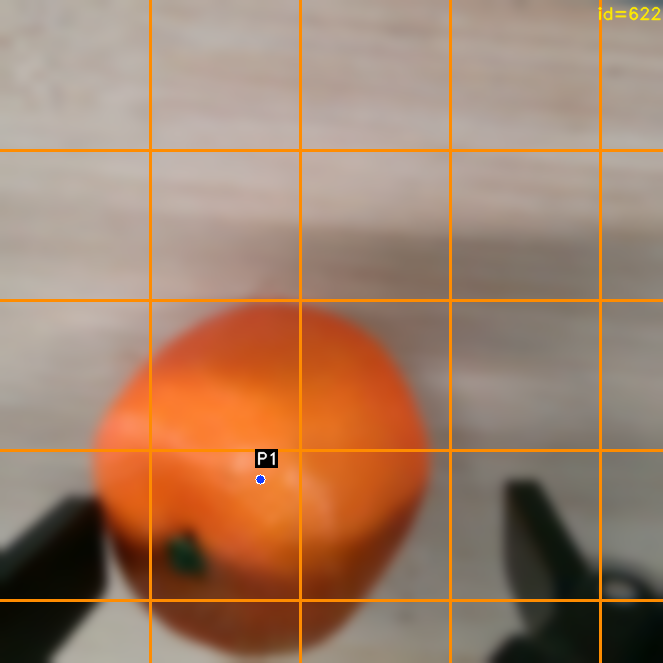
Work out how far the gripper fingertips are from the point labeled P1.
0.049 m away.
